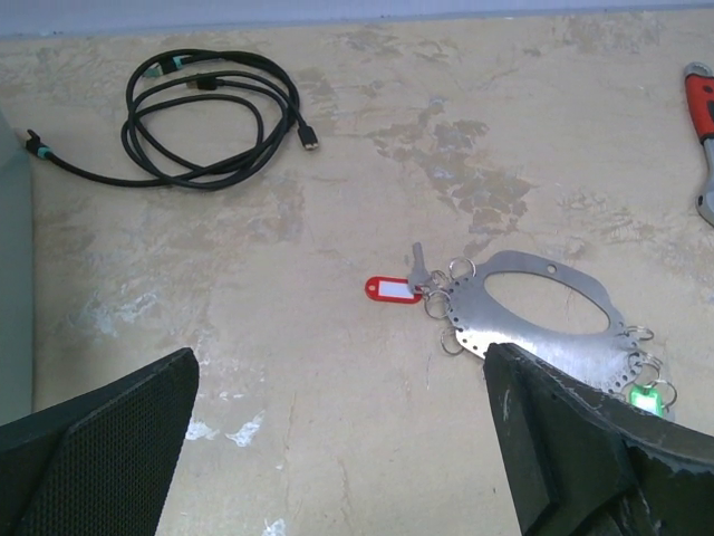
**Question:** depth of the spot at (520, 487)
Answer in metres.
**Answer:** about 0.116 m

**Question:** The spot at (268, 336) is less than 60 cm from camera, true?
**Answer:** yes

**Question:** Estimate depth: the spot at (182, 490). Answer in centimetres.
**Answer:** about 32.5 cm

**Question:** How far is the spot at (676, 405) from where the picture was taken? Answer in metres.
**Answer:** about 0.373 m

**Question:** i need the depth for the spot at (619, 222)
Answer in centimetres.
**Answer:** about 45.9 cm

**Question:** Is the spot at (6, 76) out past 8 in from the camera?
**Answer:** yes

